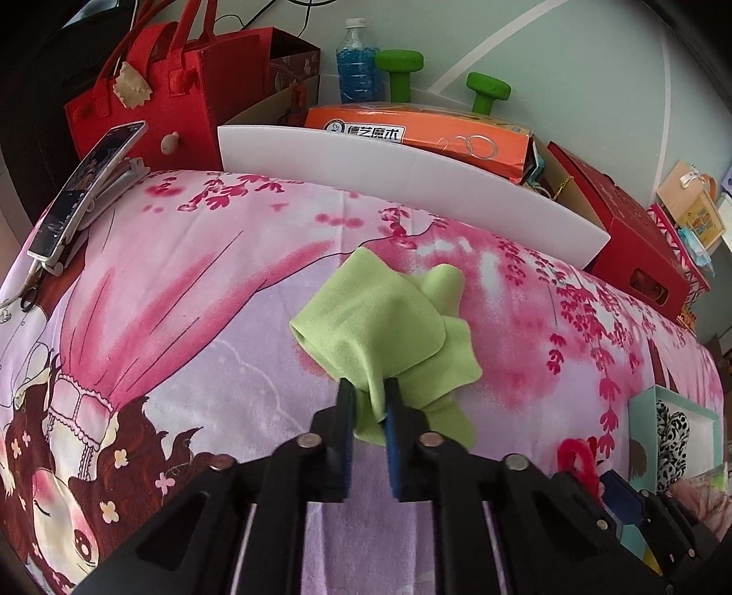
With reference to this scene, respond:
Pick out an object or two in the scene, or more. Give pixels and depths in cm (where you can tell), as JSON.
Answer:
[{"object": "smooth pink floral sheet", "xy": [183, 298], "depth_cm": 13.3}, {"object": "soft green fleece cloth", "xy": [380, 321], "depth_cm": 11.9}, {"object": "glossy phone", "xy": [87, 192]}, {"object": "curved white foam board", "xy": [412, 183], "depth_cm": 21.2}, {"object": "red felt bag", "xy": [151, 92]}]

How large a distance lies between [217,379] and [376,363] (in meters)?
0.07

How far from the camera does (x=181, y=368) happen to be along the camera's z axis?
4.48 inches

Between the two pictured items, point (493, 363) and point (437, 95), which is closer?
point (493, 363)

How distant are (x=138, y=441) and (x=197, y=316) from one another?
0.242 ft

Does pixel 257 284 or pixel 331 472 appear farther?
pixel 257 284

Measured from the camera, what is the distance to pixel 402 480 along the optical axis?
6.6cm

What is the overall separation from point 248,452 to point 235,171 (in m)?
0.24

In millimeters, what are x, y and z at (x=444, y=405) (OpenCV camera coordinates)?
(37, 42, 122)

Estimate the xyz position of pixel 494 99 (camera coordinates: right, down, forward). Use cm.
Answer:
(20.4, -33.9, 31.0)

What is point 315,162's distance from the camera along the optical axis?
21.0 cm

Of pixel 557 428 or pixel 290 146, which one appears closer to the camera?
pixel 557 428

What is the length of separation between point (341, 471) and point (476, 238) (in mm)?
192

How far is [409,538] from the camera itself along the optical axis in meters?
0.09

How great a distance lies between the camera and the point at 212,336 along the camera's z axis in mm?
125

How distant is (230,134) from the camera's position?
195 mm

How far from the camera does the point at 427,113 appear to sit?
201 millimetres

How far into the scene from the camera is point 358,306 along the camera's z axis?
12.4cm
